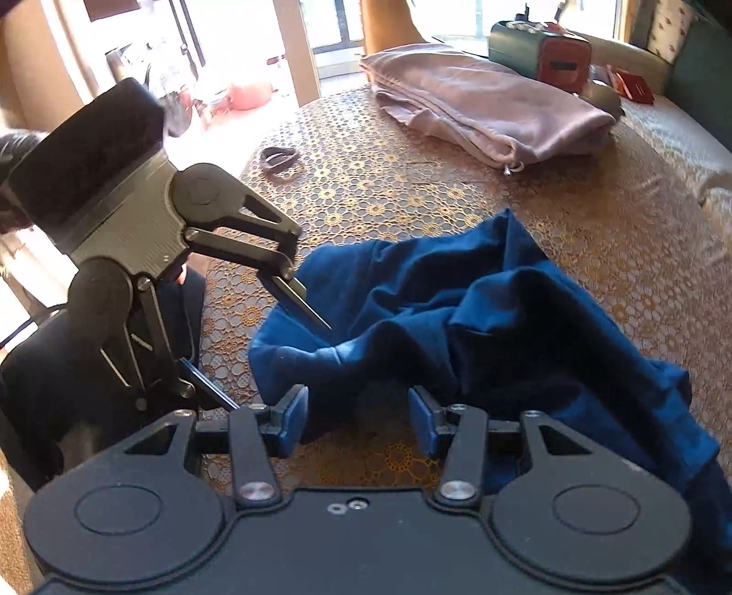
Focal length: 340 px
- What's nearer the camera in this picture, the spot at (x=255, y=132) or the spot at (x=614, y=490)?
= spot at (x=614, y=490)
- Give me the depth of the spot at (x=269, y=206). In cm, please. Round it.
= 18
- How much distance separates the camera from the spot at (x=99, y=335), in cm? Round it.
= 14
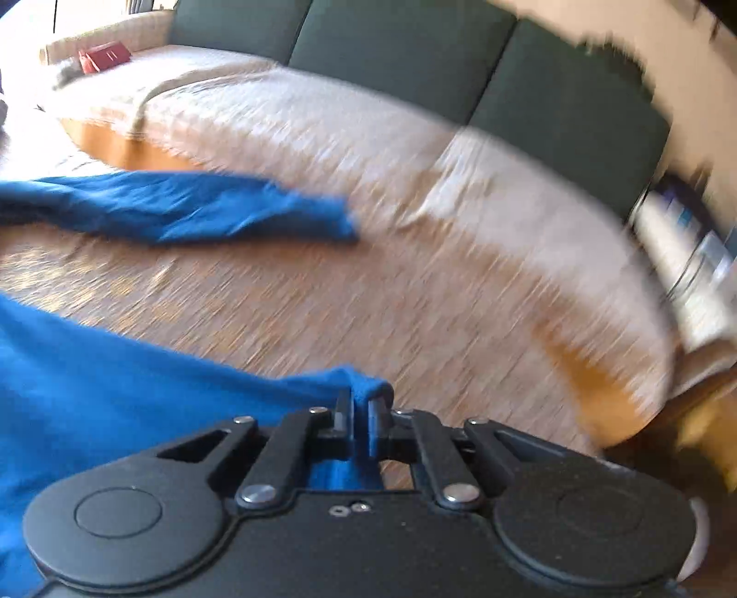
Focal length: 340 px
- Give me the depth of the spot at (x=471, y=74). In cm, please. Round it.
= 76
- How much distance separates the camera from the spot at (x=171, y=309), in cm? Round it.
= 20
